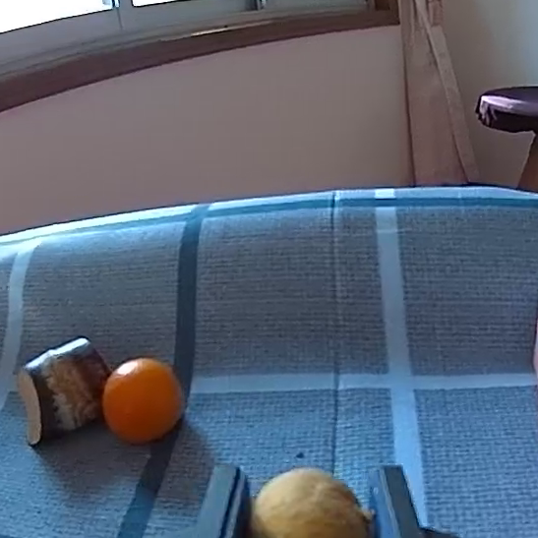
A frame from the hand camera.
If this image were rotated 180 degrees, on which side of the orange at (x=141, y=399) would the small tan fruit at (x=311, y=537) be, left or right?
left

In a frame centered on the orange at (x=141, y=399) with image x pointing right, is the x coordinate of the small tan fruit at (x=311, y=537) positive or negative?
positive

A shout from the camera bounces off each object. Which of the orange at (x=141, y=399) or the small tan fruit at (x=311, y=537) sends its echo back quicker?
the small tan fruit

